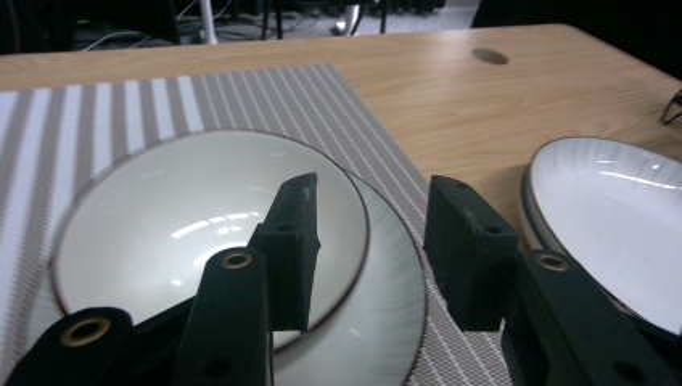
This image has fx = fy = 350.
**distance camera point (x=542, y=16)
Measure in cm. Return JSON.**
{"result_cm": 137.4}

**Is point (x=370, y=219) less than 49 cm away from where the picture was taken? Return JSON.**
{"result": true}

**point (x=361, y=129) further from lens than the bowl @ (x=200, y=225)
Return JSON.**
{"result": true}

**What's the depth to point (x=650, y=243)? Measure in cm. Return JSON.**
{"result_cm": 24.7}

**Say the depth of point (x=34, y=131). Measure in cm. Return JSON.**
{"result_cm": 26.3}

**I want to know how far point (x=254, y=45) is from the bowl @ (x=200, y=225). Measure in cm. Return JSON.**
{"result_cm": 29.5}

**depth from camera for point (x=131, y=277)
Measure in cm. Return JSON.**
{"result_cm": 14.7}

